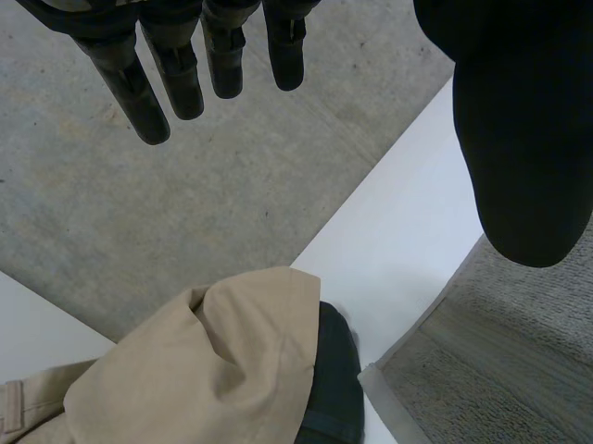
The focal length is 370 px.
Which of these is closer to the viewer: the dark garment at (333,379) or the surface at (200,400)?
surface at (200,400)

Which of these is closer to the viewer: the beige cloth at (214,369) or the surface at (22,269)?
beige cloth at (214,369)

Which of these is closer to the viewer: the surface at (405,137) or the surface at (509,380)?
surface at (509,380)

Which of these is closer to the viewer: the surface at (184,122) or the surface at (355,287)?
surface at (355,287)

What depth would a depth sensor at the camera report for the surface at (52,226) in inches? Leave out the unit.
24.2

